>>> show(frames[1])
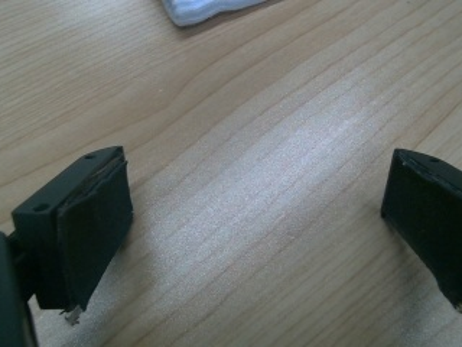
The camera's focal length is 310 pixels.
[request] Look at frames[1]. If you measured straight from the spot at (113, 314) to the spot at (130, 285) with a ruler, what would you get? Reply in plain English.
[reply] A straight line from the spot at (113, 314) to the spot at (130, 285) would be 0.9 cm long.
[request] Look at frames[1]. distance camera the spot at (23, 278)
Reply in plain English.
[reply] The camera sees the spot at (23, 278) at a depth of 6.4 cm.
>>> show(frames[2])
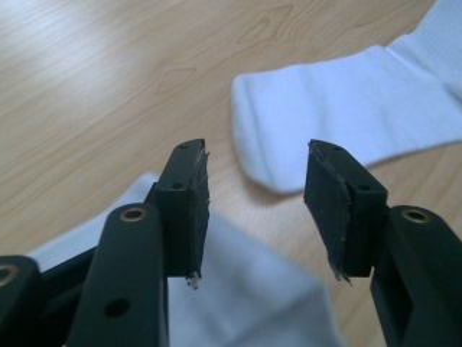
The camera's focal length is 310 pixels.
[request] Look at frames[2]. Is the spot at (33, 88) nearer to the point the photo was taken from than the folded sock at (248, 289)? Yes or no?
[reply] No
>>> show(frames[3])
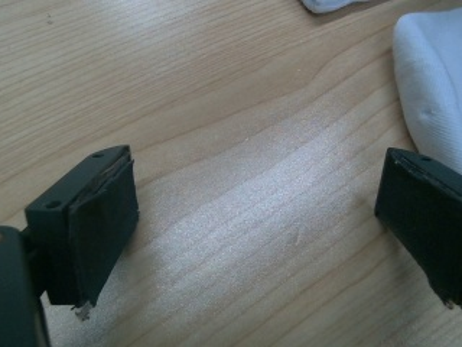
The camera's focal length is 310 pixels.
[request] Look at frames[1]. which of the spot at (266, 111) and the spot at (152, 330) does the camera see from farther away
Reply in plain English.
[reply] Of the two, the spot at (266, 111) and the spot at (152, 330), the farther is the spot at (266, 111).
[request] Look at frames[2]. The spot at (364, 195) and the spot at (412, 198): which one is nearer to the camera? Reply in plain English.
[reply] Comparing how far the spot at (364, 195) and the spot at (412, 198) are from the camera, the nearer is the spot at (364, 195).
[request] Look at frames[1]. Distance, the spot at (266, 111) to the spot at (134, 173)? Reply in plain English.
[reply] Going straight from the spot at (266, 111) to the spot at (134, 173) covers 5.3 cm.
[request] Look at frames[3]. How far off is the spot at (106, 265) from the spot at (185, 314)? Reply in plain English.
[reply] Taking depth into account, the spot at (185, 314) and the spot at (106, 265) are 2.9 cm apart.
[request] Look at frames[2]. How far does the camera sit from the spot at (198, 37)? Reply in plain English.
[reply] The depth at the spot at (198, 37) is 22.3 cm.
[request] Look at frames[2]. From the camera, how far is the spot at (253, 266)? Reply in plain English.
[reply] The distance from the camera to the spot at (253, 266) is 14.8 cm.
